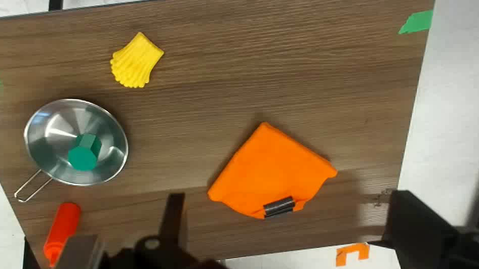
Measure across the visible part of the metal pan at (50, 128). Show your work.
Actual span ≈ 13.0 cm
Edges: (53, 101), (74, 185)
Apparent span = sqrt((74 - 53)^2 + (185 - 101)^2) = 87 px
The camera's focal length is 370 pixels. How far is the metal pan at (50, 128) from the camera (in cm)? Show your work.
Depth = focal length * actual span / apparent span = 370 * 13.0 / 87 = 55.3 cm
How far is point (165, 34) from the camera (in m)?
0.47
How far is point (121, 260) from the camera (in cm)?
11.4
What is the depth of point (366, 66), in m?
0.52
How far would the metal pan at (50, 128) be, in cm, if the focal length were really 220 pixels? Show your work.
Depth = focal length * actual span / apparent span = 220 * 13.0 / 87 = 32.9 cm
